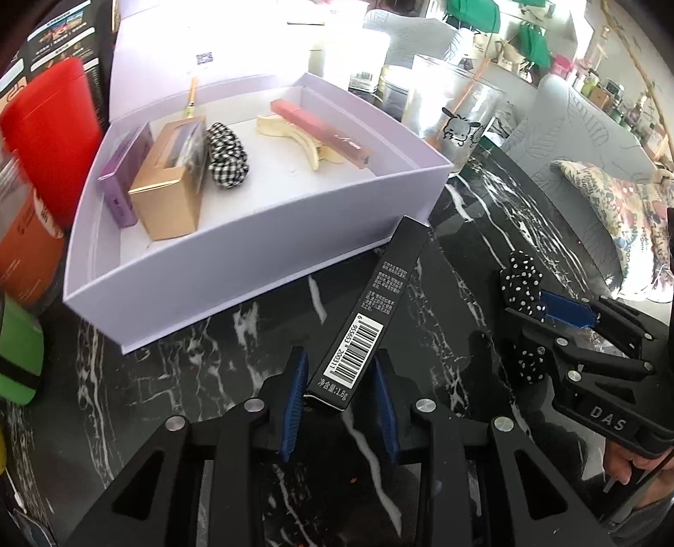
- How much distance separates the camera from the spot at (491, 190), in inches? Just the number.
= 9.7
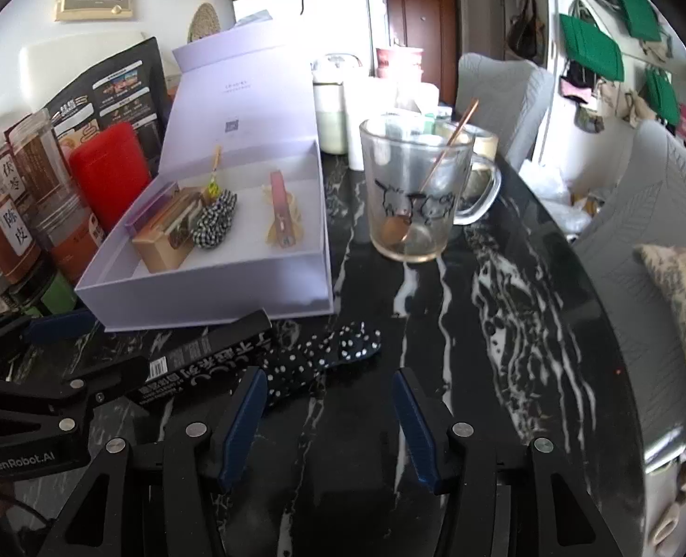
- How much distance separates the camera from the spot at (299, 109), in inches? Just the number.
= 12.9
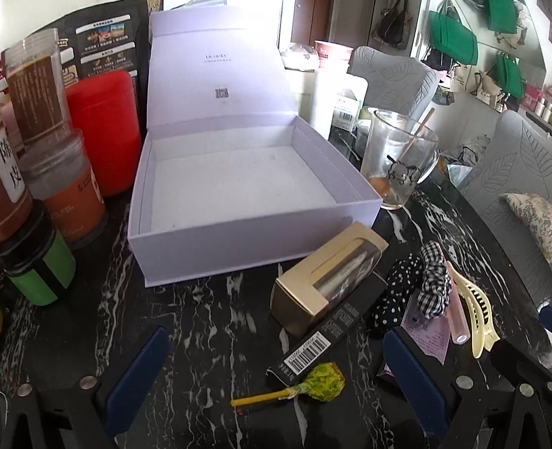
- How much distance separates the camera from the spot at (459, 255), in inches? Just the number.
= 10.5
